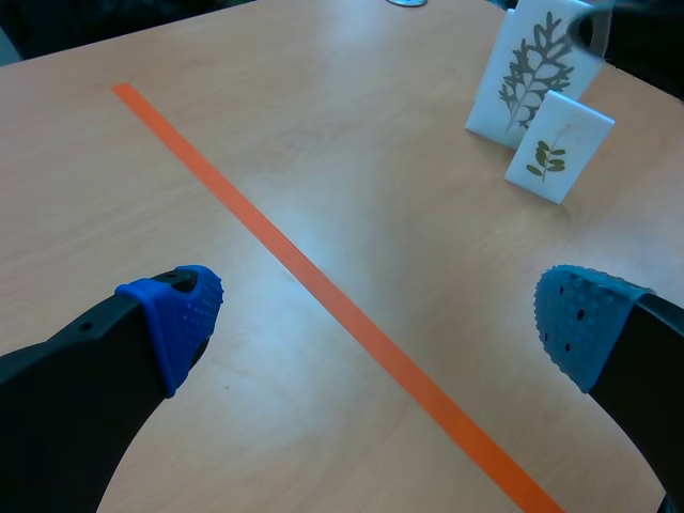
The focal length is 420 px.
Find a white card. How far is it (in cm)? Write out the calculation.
Pixel: (566, 133)
Opposite edges: (535, 194), (582, 105)
Apparent size = √((582 − 535)² + (194 − 105)²) = 101 px
Real size ≈ 9.0 cm
Depth = focal length × real size / apparent size = 420 × 9.0 / 101 = 37.4 cm
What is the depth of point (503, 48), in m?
0.394
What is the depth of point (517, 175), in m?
0.414
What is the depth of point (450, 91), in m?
0.499
